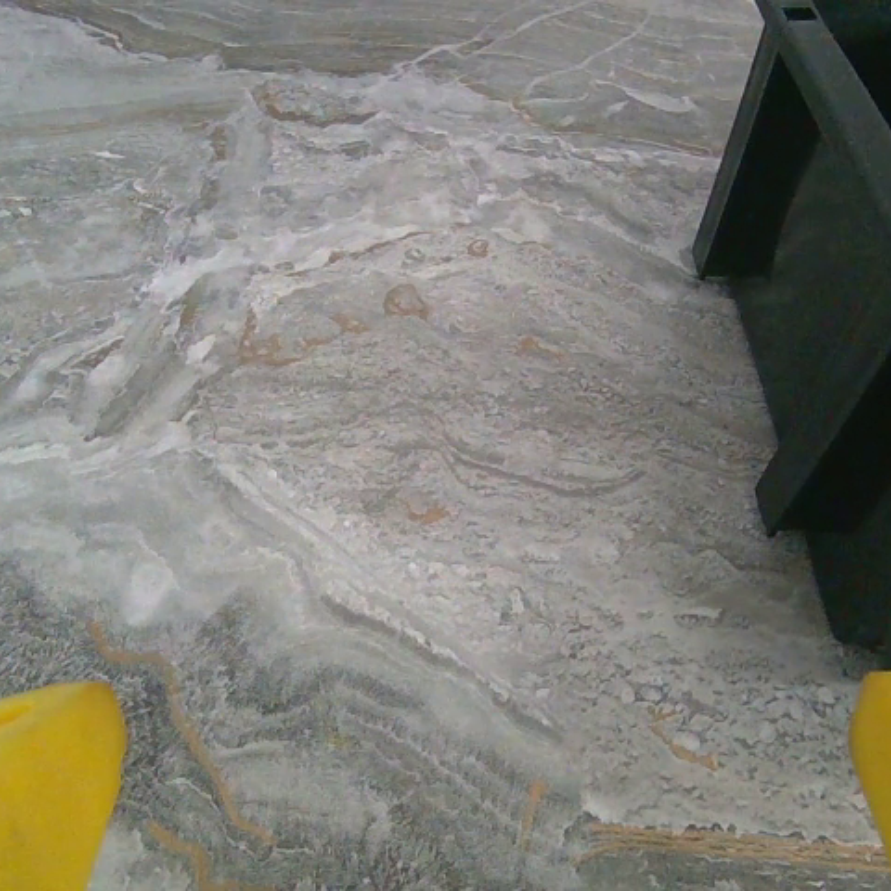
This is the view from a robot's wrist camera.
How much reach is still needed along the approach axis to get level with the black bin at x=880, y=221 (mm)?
roughly 61 mm
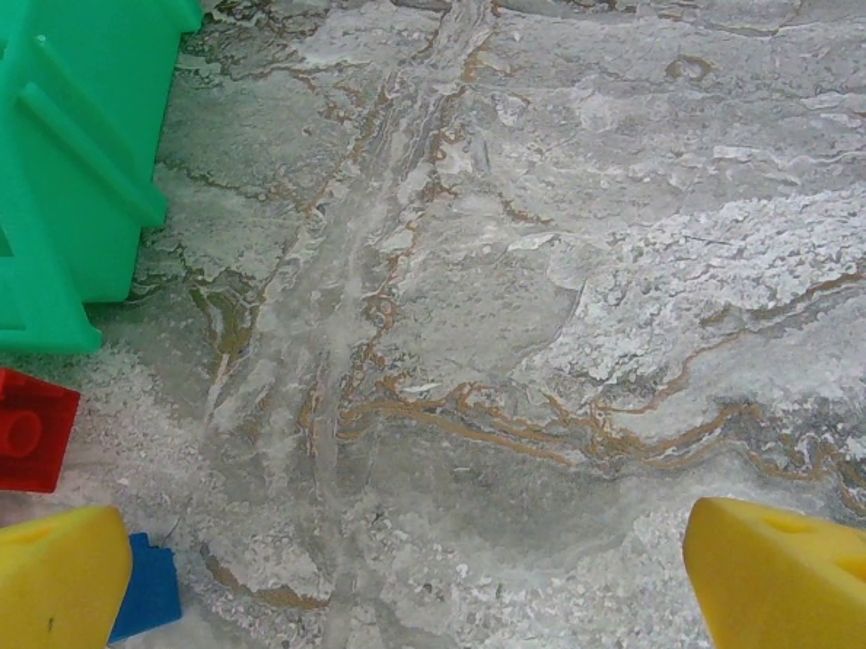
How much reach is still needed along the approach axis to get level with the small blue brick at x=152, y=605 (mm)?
roughly 30 mm
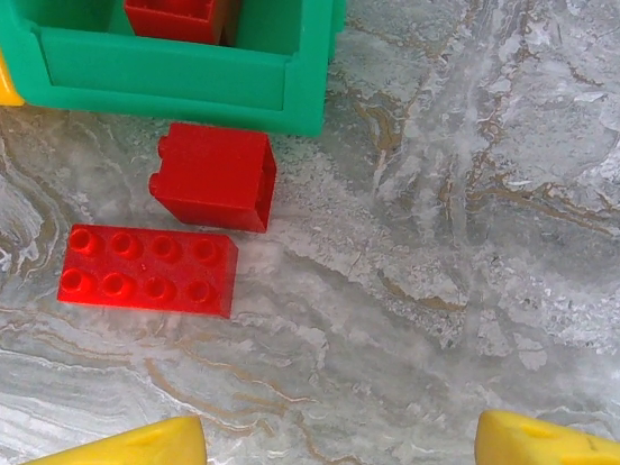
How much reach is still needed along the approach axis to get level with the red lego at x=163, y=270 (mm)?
roughly 83 mm
